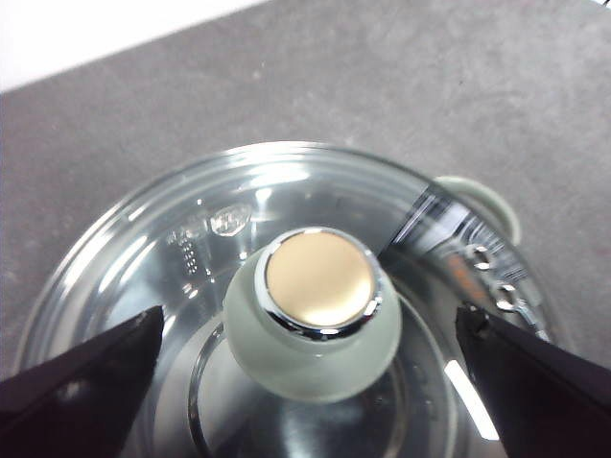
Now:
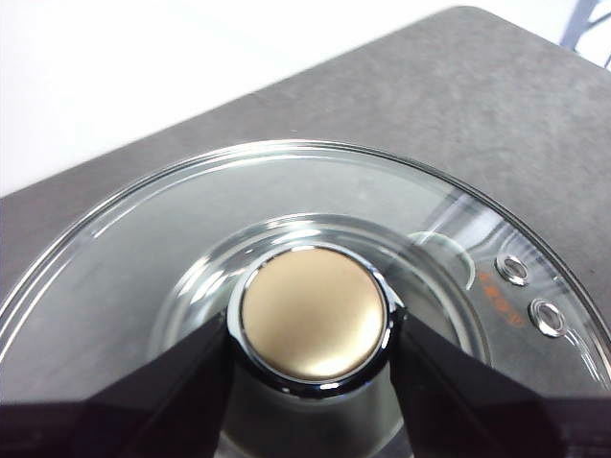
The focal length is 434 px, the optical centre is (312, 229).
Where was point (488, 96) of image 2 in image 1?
[492, 34]
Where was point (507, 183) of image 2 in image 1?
[520, 132]
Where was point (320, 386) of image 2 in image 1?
moved
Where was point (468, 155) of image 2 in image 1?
[473, 98]
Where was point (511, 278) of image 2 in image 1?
moved
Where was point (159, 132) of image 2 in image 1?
[92, 62]
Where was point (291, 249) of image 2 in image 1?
moved
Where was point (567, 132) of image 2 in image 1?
[582, 77]
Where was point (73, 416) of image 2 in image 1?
on the gripper
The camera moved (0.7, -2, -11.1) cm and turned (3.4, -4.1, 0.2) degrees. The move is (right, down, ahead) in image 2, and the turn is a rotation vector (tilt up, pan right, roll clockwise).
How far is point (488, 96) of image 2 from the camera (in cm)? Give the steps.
In image 1: (492, 34)
Lens distortion: small
Without the rotation = (492, 34) rotated by (-3.4, 4.1, -0.2) degrees = (524, 58)
Parallax in y = 58 - 96 = -38 px
Pixels from centre = 58 - 229 = -171 px
Depth = (focal length × move down - pixels from centre × move ahead) / parallax = (434 × (-2) - (-171) × (-11.1)) / (-38) = (-868 - 1898.1) / (-38) = -2766.1 / (-38) = 72.8 cm
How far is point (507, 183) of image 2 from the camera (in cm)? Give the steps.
In image 1: (520, 132)
Lens distortion: small
Without the rotation = (520, 132) rotated by (-3.4, 4.1, -0.2) degrees = (557, 155)
Parallax in x = 557 - 507 = 50 px
Pixels from centre = 557 - 312 = 245 px
Depth = (focal length × move right - pixels from centre × move ahead) / parallax = (434 × 0.7 - 245 × (-11.1)) / 50 = (303.8 - (-2719.5)) / 50 = 3023.3 / 50 = 60.5 cm
